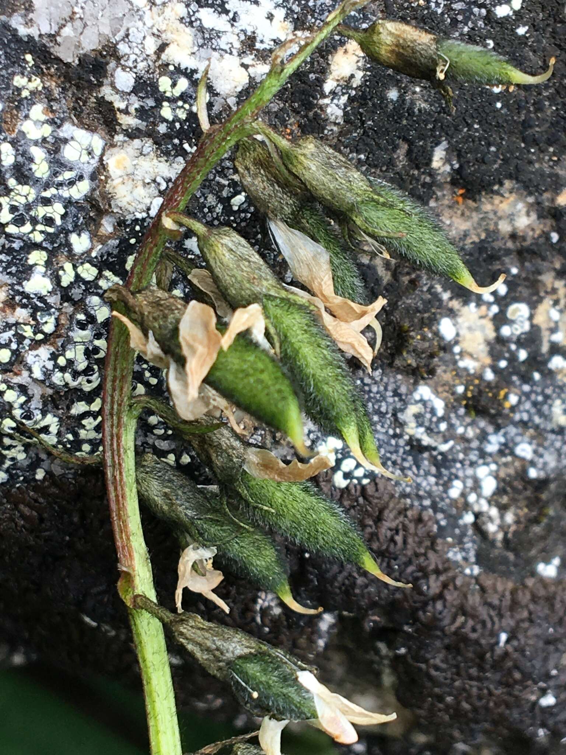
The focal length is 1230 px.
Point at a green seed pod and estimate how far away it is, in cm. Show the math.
Position in the image: (265, 679)
Opposite edges: (133, 599), (355, 733)
Apparent span = √((355 − 133)² + (733 − 599)²) = 259 px
Physical span ≈ 1.6 cm
Distance from the camera = focal length × physical span ÷ apparent span = 1230 × 1.6 ÷ 259 = 7.6 cm
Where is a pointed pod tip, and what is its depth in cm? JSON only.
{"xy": [372, 460], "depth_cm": 7.6}
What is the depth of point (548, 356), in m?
0.096
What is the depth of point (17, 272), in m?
0.087
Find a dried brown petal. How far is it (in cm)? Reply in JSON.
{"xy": [319, 273], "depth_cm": 7.8}
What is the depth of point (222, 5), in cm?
8.7
